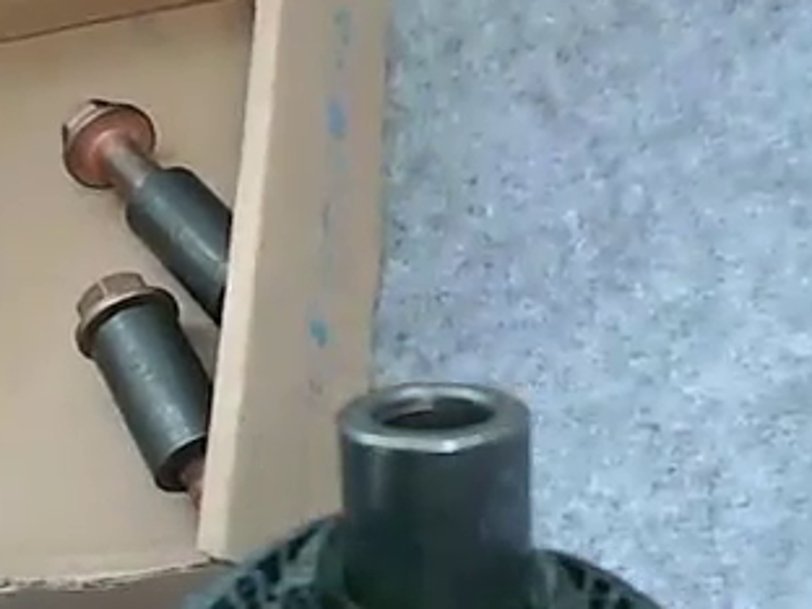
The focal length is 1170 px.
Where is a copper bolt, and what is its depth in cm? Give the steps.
Pixel: (108, 139)
Edge pixels: (63, 147), (154, 147)
Size in pixels = 154 - 63 = 91 px
True size ≈ 1.9 cm
Depth = focal length · true size / size in pixels = 1170 · 1.9 / 91 = 24.4 cm
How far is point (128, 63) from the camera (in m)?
0.28
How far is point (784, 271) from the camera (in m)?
0.21
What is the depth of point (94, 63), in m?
0.28
